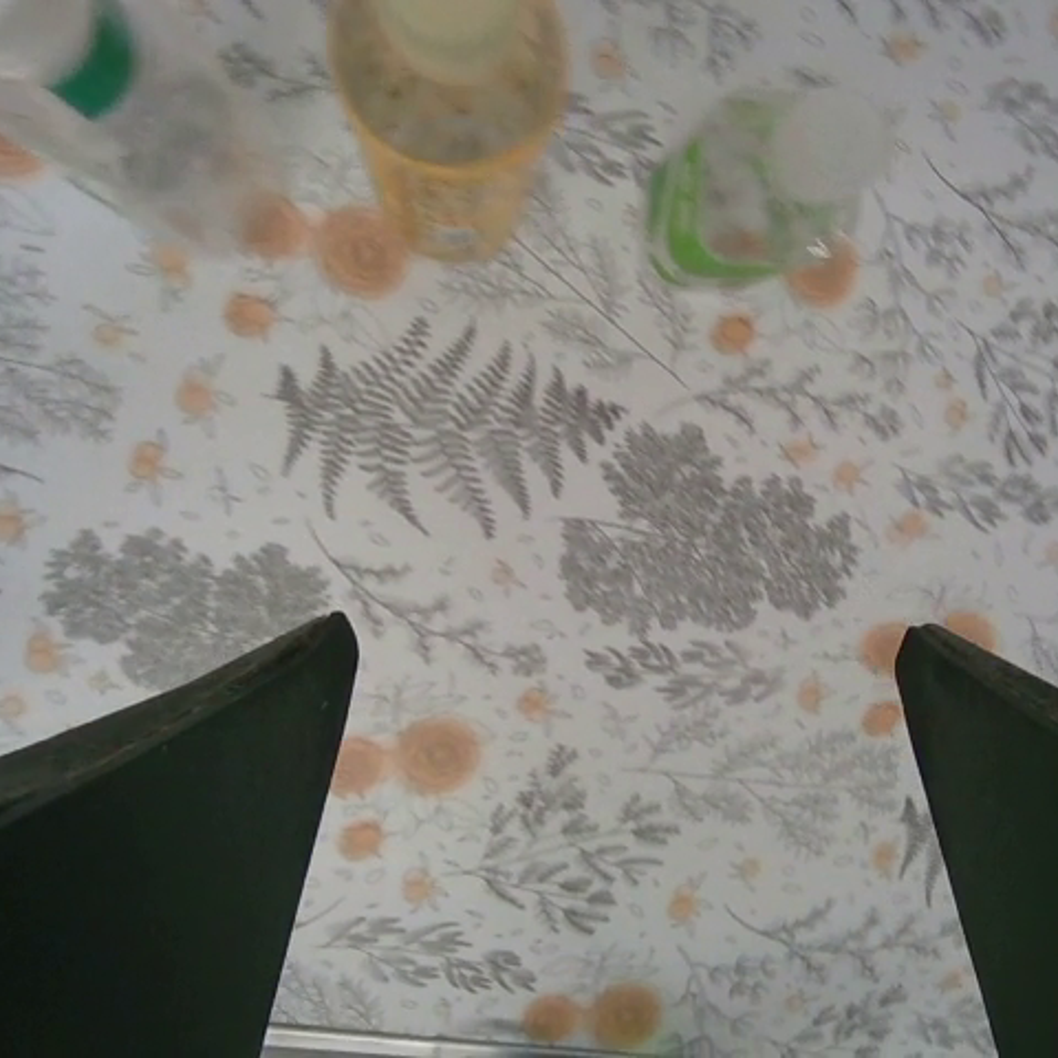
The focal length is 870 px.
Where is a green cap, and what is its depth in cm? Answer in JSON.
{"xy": [91, 65], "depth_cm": 20.9}
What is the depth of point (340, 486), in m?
0.396
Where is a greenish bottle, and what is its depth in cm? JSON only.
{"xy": [730, 199], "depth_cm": 30.1}
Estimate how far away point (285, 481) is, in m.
0.390
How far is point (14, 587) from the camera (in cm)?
37.3
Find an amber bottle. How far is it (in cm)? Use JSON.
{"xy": [446, 155], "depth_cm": 22.6}
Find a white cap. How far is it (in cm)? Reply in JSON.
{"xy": [818, 144], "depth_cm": 26.4}
